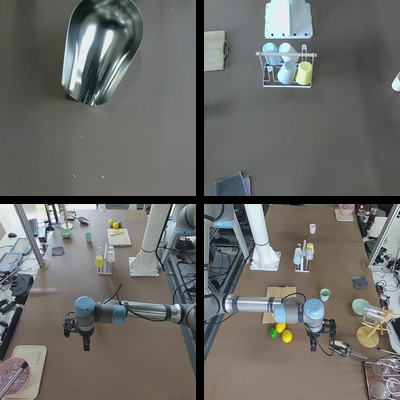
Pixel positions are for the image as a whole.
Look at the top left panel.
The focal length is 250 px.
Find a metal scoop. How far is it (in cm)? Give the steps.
Location: (100, 46)
Edges: (65, 39), (137, 50)
Size in pixels = sqrt((137 - 65)**2 + (50 - 39)**2) = 73 px
True size ~ 9.4 cm
Distance from the camera = focal length * true size / size in pixels = 250 * 9.4 / 73 = 32.2 cm
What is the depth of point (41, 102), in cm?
34.9
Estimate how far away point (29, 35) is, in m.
0.354
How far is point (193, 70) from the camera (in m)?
0.360
